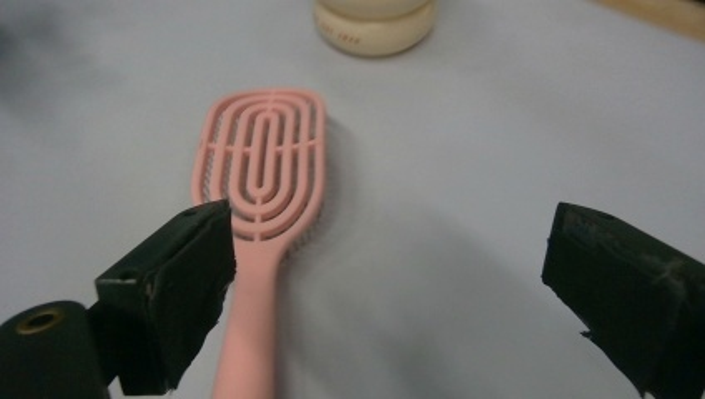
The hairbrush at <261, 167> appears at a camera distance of 8 inches.
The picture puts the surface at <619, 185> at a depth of 9 inches.
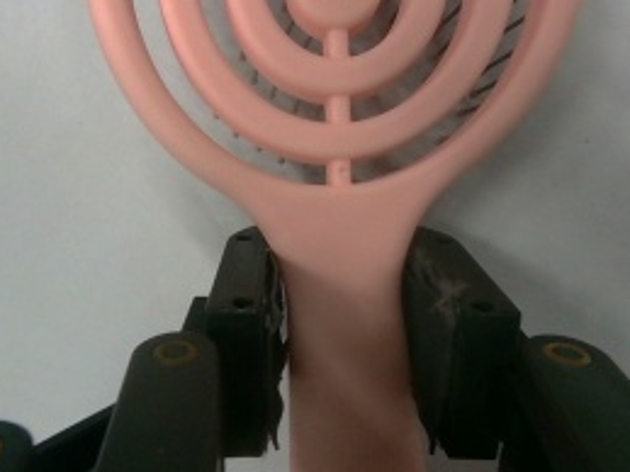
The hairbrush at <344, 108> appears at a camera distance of 3 inches.
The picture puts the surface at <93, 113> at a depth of 5 inches.
